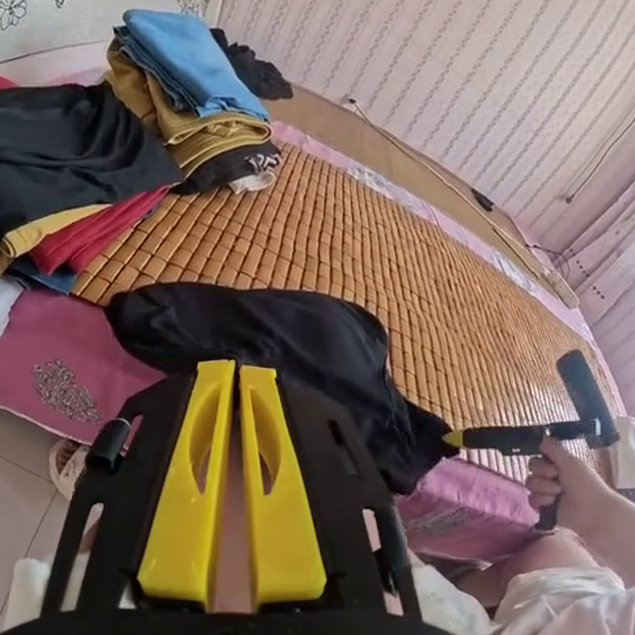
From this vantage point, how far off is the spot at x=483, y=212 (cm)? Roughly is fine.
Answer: 207
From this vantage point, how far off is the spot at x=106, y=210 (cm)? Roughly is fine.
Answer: 46
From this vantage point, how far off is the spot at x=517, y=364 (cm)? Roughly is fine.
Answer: 96
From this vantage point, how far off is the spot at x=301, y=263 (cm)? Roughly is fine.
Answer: 72
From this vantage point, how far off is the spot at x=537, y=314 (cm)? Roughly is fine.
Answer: 136
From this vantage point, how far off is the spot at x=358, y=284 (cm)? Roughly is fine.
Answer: 77
